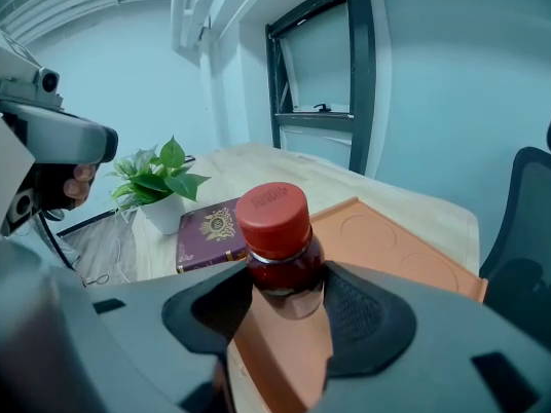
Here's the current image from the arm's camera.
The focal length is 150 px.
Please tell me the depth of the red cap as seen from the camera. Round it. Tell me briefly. Roughly 7 cm.
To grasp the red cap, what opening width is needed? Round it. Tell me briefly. The red cap: about 3 cm.
